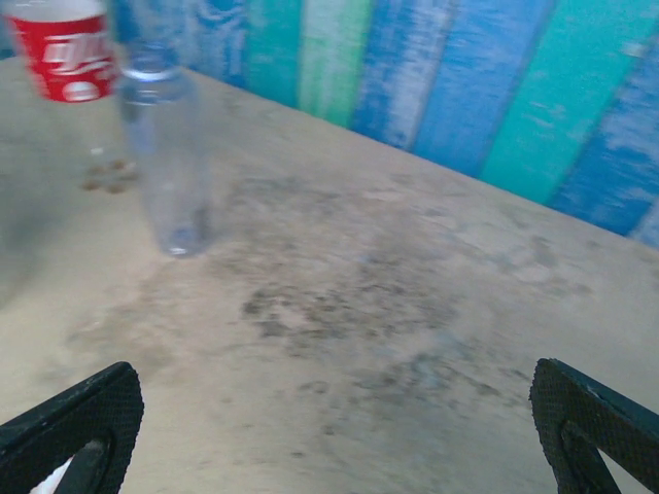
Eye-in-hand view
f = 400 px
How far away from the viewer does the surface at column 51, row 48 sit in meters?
The surface at column 51, row 48 is at a depth of 0.311 meters.
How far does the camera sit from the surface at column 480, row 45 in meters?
The surface at column 480, row 45 appears at a camera distance of 0.447 meters.
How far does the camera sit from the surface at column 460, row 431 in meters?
The distance from the camera to the surface at column 460, row 431 comes out to 0.288 meters.
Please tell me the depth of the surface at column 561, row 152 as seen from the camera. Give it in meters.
Relative to the camera, the surface at column 561, row 152 sits at a depth of 0.467 meters.
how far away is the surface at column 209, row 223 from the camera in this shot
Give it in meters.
Along the camera's viewing axis, the surface at column 209, row 223 is 0.372 meters out.
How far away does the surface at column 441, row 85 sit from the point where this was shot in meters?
The photo places the surface at column 441, row 85 at a depth of 0.492 meters.
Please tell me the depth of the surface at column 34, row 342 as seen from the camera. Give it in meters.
The camera is separated from the surface at column 34, row 342 by 0.300 meters.
